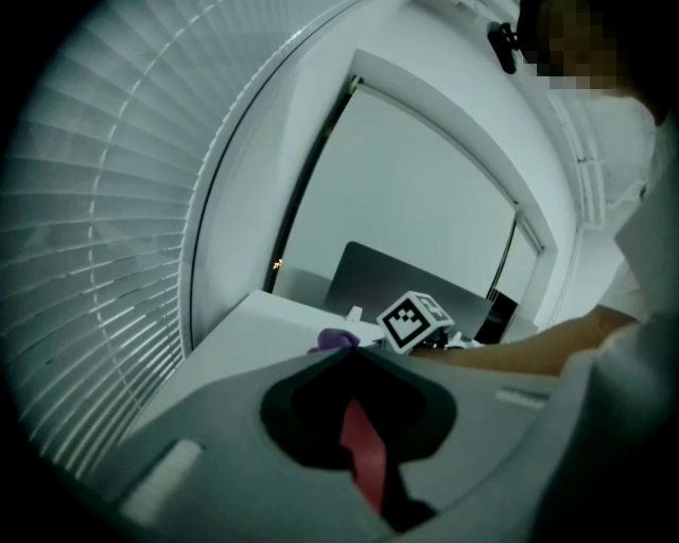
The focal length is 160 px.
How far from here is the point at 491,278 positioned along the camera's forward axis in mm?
876

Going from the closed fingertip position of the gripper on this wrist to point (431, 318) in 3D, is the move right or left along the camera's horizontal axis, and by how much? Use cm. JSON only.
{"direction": "right", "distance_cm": 10.5}

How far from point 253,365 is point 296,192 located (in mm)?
637

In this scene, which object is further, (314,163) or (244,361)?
(314,163)

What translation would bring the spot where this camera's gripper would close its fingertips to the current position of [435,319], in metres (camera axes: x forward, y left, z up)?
(0.075, -0.110, -0.011)

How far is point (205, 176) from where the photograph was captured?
175 millimetres

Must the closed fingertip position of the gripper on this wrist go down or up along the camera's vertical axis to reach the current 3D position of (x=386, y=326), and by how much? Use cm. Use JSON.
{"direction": "down", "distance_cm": 2.8}

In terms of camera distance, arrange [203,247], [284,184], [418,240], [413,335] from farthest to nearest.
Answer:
1. [418,240]
2. [284,184]
3. [203,247]
4. [413,335]

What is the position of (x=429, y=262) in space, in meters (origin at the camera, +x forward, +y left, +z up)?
(0.741, -0.421, 0.037)

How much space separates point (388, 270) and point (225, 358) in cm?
48.3

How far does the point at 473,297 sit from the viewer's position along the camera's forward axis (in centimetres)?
61.5

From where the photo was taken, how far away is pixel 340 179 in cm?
58.1

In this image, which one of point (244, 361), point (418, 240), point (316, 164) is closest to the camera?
point (244, 361)

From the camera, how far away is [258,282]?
0.58 metres

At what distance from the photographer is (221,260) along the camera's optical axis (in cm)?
27.9

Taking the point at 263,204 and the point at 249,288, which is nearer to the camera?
the point at 263,204

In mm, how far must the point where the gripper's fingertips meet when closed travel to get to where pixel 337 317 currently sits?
440

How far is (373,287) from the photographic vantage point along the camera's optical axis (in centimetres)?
51.9

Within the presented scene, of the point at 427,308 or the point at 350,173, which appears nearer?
the point at 427,308

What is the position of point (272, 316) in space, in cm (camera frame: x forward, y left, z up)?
(40.2, 19.4, -12.6)

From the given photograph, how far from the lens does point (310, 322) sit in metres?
0.45

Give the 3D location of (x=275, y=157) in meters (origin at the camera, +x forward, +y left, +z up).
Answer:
(0.331, 0.170, 0.279)

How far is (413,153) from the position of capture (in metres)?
0.60

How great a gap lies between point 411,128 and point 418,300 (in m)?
0.81

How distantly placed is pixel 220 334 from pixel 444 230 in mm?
935

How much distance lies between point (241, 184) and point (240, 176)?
0.02m

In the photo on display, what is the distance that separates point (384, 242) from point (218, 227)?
594mm
